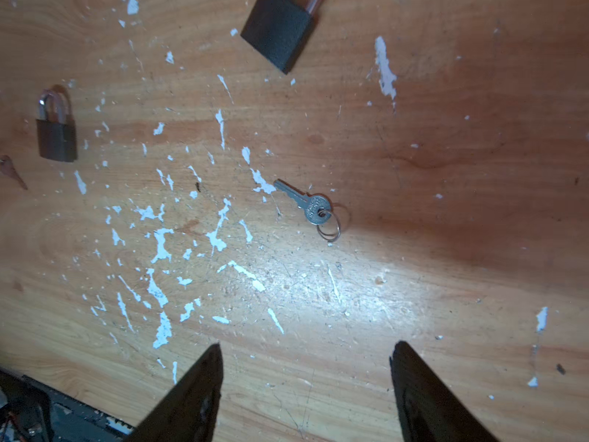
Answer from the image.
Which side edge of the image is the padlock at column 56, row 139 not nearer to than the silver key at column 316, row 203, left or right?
Right.
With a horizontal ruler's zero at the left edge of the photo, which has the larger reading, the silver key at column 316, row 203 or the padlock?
The silver key.
